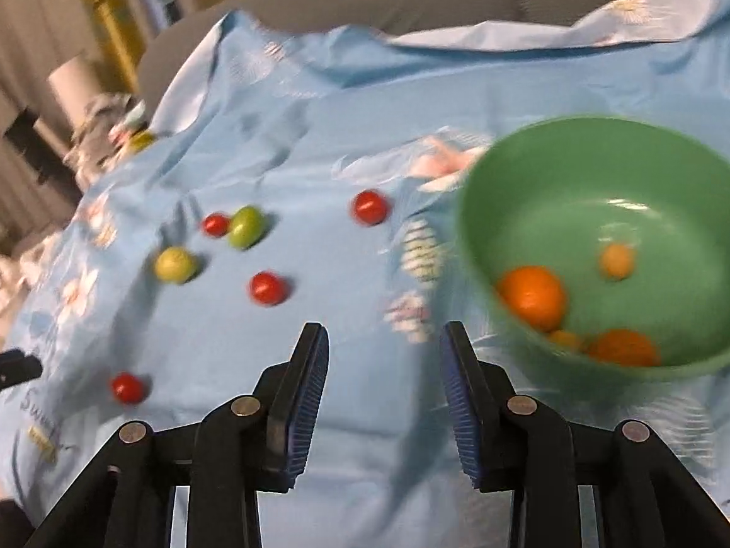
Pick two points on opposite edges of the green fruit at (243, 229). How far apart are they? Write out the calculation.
True span ≈ 4.2 cm
Opposite edges: (230, 243), (261, 212)
Span in pixels = √((261 - 230)² + (243 - 212)²) = 44 px
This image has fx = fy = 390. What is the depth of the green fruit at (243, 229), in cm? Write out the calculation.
Distance = focal length · true span / span in pixels = 390 · 4.2 / 44 = 37.2 cm
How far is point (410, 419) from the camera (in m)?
0.177
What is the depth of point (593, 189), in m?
0.274
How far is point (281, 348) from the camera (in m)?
0.266
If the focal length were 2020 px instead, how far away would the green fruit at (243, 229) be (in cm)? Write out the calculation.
Distance = focal length · true span / span in pixels = 2020 · 4.2 / 44 = 192.8 cm
